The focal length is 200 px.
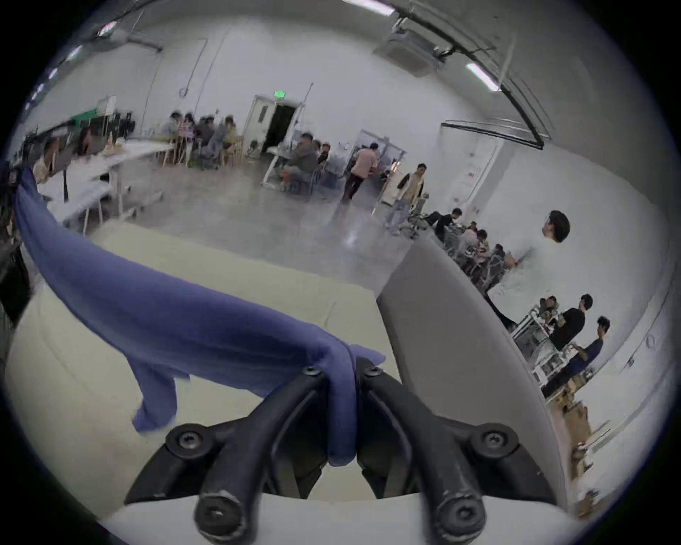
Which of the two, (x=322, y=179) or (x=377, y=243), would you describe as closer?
(x=377, y=243)

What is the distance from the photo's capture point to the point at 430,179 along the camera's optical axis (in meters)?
6.39

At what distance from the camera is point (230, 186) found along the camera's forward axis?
307.1cm

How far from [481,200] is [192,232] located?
7771 millimetres

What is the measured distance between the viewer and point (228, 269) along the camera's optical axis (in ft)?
3.08

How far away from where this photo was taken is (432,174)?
628.2 centimetres

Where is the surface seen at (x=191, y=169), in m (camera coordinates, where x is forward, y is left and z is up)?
(3.136, 3.159, 2.192)

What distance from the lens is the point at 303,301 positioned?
994 mm

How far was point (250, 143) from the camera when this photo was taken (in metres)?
5.04

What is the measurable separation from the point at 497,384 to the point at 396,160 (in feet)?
23.16

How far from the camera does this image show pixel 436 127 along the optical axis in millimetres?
5201

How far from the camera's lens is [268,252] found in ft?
6.95

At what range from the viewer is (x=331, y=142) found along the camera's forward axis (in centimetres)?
544.0

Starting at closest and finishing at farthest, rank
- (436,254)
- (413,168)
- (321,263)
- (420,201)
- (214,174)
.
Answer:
(436,254) < (321,263) < (214,174) < (420,201) < (413,168)

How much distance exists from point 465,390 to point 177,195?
3.63m

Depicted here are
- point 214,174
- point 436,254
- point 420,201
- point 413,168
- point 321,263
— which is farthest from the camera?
point 413,168

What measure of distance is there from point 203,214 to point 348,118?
5289mm

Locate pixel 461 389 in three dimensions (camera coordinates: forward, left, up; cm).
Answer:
(55.0, -42.8, -41.2)

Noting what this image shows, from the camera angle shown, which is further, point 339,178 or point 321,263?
point 339,178

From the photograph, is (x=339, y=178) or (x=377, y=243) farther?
(x=339, y=178)

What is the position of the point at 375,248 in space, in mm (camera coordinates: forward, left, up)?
(3413, -603, 418)

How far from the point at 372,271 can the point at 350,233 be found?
1025 millimetres

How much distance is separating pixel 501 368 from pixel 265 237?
2439mm
